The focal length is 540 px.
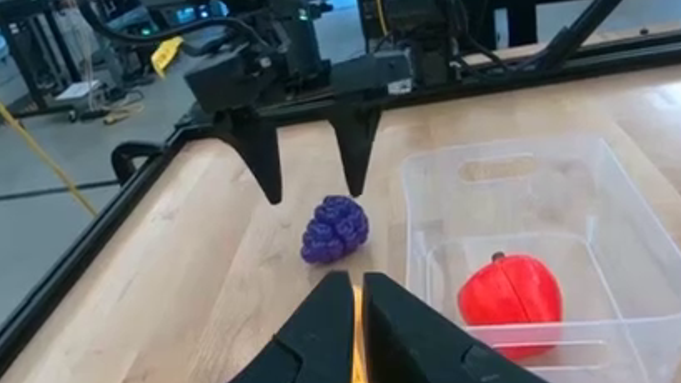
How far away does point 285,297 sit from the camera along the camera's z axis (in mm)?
424

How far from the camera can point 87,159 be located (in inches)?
133.56

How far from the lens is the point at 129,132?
3.695m

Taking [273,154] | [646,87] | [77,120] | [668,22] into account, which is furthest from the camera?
[77,120]

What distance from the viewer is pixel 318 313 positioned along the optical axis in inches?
3.31

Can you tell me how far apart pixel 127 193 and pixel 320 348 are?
60.2cm

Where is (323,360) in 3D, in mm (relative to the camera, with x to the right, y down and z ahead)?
(-2, 22, 68)

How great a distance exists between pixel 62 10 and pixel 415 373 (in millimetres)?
5111

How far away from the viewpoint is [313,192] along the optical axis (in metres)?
0.568

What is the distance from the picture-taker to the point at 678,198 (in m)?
0.438

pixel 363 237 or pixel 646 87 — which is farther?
pixel 646 87

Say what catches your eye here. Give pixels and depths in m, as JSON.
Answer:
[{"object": "grapes", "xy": [333, 228], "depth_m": 0.434}]

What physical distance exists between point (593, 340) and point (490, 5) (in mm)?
912

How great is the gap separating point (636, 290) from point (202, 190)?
45.5cm

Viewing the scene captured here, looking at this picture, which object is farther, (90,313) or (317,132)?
(317,132)

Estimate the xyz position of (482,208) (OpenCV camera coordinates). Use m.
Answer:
(0.114, 0.015, 0.447)

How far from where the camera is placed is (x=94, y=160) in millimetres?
3342

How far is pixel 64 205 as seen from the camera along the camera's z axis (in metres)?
2.839
